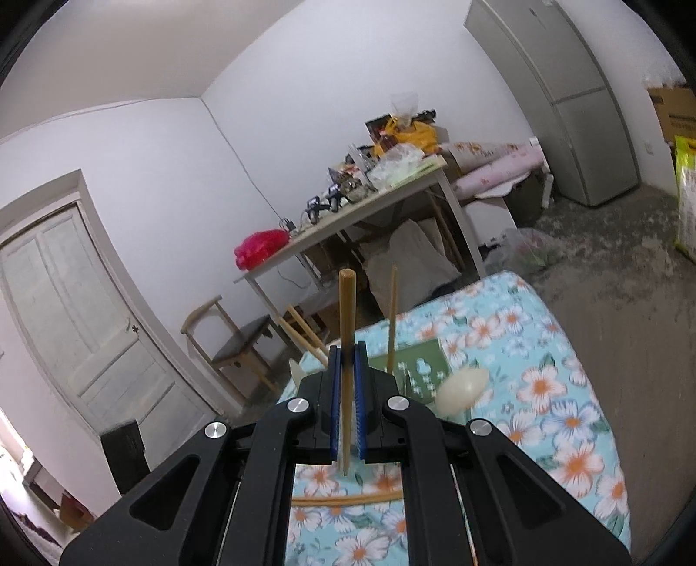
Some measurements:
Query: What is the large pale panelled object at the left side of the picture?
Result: A door
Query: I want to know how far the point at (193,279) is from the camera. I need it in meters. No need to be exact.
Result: About 1.7 metres.
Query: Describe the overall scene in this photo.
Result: A black gripper reaches over a table covered with a light blue floral cloth, where a green holder contains utensils and sticks. Behind it, a cluttered table stands against a white wall, with a wooden chair and a pale door to the left. A tall grey refrigerator-like cabinet stands at the upper right, and the whole view is tilted.
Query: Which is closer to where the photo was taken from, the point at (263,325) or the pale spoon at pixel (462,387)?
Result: The pale spoon at pixel (462,387).
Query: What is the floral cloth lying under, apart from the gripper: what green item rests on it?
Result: A green holder with utensils in it
